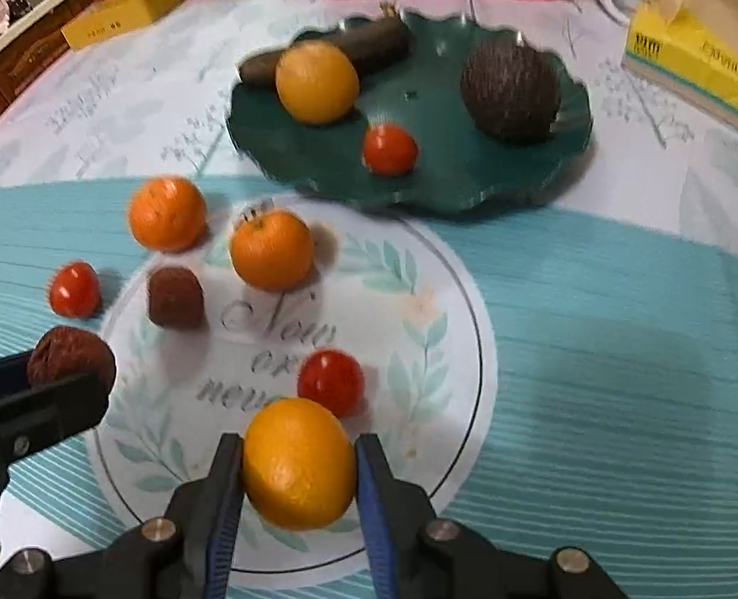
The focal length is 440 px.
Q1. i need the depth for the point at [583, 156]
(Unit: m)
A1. 0.246 m.

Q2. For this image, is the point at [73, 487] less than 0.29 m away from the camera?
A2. Yes.

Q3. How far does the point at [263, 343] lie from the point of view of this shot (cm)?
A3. 19.6 cm.

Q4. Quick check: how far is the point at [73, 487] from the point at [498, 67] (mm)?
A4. 311 mm.

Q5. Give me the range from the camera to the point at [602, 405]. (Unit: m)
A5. 0.167 m.

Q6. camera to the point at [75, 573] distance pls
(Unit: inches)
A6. 2.1 in.

